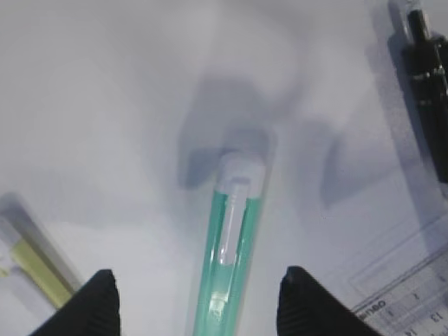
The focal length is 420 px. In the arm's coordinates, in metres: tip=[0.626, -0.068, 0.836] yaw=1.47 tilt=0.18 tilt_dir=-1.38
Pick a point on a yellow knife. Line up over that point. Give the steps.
Yellow knife: pixel (42, 264)
Spot straight below the gripper: (207, 229)
Error right in the picture ≈ -0.065 m
Error up in the picture ≈ -0.024 m
Picture right, in the arm's axes = (cos(yaw), sin(yaw)) = (cos(1.47), sin(1.47)) = (0.101, 0.995)
Picture up, in the arm's axes = (-sin(yaw), cos(yaw)) = (-0.995, 0.101)
Move = error right · picture right + error up · picture up = -0.065 · (0.101, 0.995) + (-0.024) · (-0.995, 0.101) = (0.017, -0.067) m
Target = tip + move = (0.626, -0.068) + (0.017, -0.067) = (0.643, -0.135) m
Distance to move = √(0.017² + (-0.067)²) = 0.069 m
Lined up already (within 0.02 m)? 0.069 ≥ 0.02, so no
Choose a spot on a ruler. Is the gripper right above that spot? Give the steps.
Ruler: pixel (423, 303)
Spot straight below the gripper: (207, 229)
Error right in the picture ≈ 0.073 m
Error up in the picture ≈ -0.021 m
Picture right, in the arm's axes = (cos(yaw), sin(yaw)) = (cos(1.47), sin(1.47)) = (0.101, 0.995)
Picture up, in the arm's axes = (-sin(yaw), cos(yaw)) = (-0.995, 0.101)
Move = error right · picture right + error up · picture up = 0.073 · (0.101, 0.995) + (-0.021) · (-0.995, 0.101) = (0.028, 0.071) m
Target = tip + move = (0.626, -0.068) + (0.028, 0.071) = (0.654, 0.003) m
Distance to move = √(0.028² + 0.071²) = 0.076 m
Lined up (within 0.02 m)? 0.076 ≥ 0.02, so no
